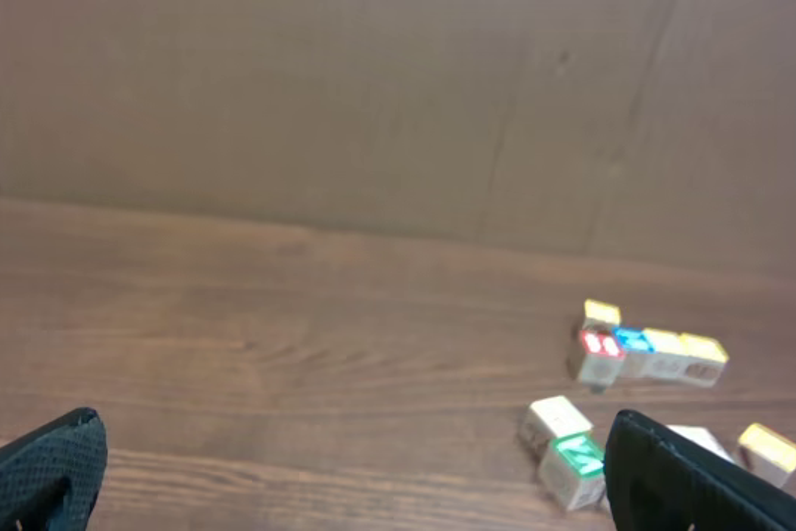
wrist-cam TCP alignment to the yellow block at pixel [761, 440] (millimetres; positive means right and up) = (281, -175)
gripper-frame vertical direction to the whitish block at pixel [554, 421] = down
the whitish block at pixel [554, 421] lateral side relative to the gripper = right
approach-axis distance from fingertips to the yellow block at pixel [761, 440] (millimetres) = 168
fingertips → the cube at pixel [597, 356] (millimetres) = 365
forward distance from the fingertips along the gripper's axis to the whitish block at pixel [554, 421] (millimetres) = 173
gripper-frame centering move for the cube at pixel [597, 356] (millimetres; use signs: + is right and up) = (206, -167)
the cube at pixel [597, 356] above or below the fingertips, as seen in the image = above
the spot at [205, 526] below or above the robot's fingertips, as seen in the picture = below
